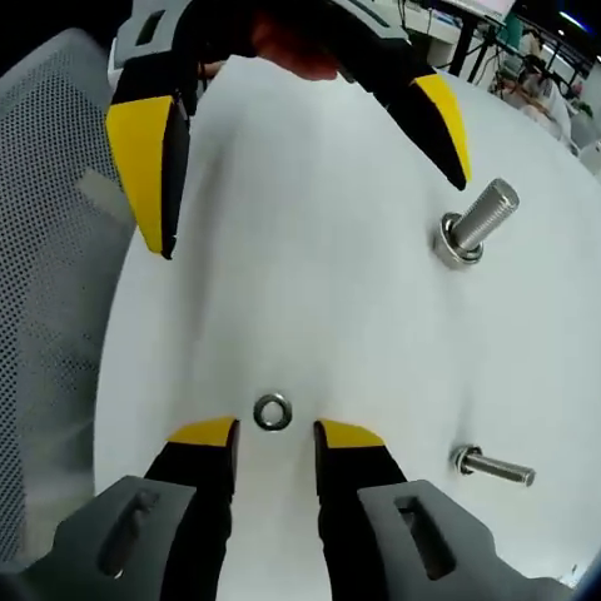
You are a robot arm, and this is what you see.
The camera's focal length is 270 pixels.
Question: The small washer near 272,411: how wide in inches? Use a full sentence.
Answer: Edge to edge, the small washer near 272,411 spans 0.8in.

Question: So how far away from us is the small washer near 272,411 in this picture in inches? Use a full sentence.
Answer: The camera sees the small washer near 272,411 at a depth of 5.0in.

